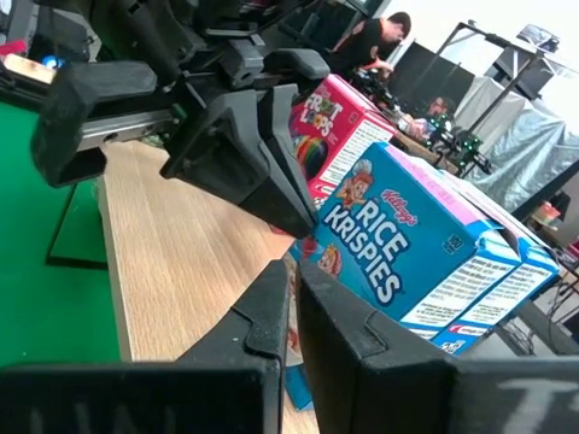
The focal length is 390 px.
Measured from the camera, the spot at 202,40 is 7.1 inches away.
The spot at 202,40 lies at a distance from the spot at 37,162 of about 3.5 inches.
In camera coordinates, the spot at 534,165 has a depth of 145.2 inches.
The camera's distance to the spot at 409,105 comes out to 147.3 inches.
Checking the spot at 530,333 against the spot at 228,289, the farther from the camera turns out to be the spot at 530,333.
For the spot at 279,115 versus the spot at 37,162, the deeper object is the spot at 279,115.
